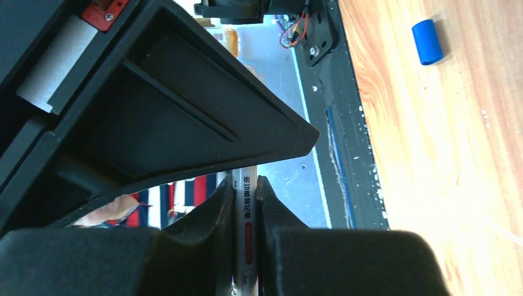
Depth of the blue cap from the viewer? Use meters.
0.201 m.
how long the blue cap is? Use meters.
0.033 m.
